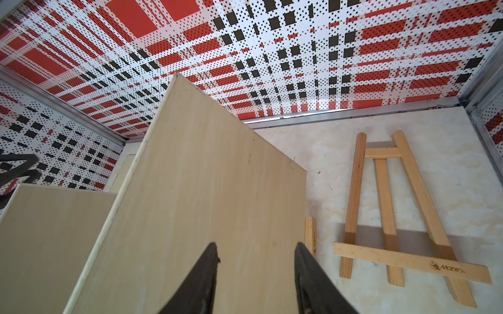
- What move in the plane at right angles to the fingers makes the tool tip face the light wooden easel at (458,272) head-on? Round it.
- To aim the arm at the light wooden easel at (458,272), jog it 0.29 metres to the right and 0.16 metres down.
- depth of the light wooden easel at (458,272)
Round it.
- Seen from the camera, the light wooden easel at (458,272) lies at a depth of 0.25 metres.
